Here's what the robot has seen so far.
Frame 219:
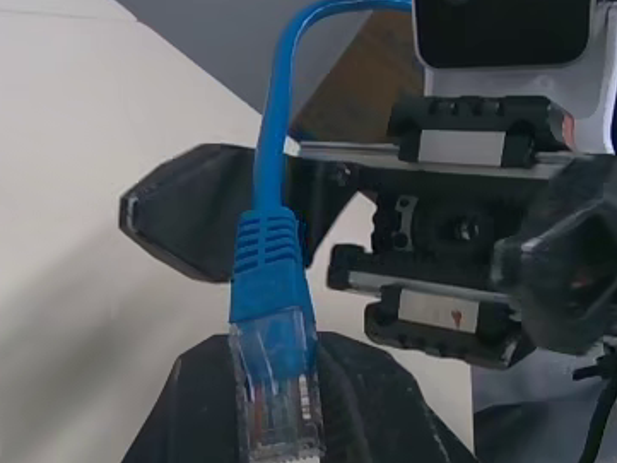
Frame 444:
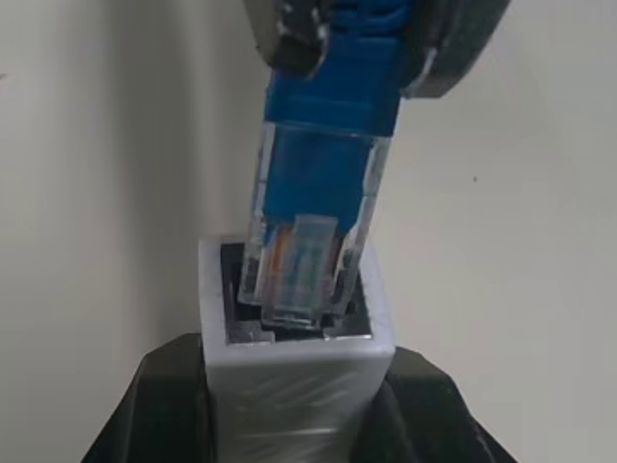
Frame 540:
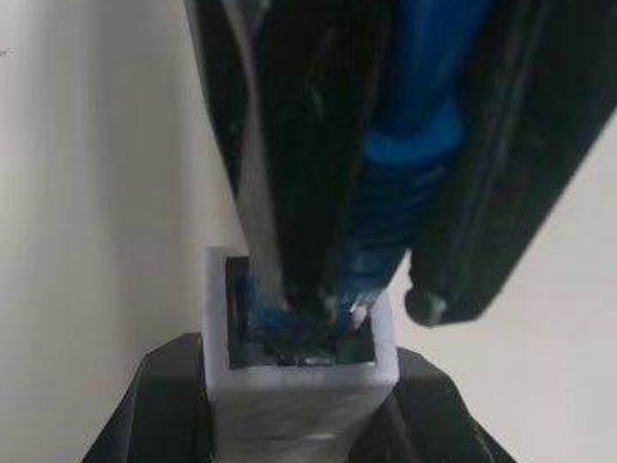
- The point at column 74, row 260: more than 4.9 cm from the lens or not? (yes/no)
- yes
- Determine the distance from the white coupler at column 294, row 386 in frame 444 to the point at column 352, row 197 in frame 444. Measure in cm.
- 2.3 cm
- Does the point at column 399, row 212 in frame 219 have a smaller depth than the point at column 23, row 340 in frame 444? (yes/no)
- no
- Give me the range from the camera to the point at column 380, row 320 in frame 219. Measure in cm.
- 17.8 cm
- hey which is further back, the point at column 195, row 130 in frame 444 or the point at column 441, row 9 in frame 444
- the point at column 195, row 130 in frame 444
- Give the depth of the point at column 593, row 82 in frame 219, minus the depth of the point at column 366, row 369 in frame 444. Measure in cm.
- 10.4 cm
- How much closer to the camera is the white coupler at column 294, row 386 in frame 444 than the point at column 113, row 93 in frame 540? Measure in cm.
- 5.1 cm
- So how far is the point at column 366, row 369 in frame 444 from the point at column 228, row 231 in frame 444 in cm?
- 4.8 cm
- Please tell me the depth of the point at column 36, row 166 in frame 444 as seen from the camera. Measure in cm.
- 11.8 cm
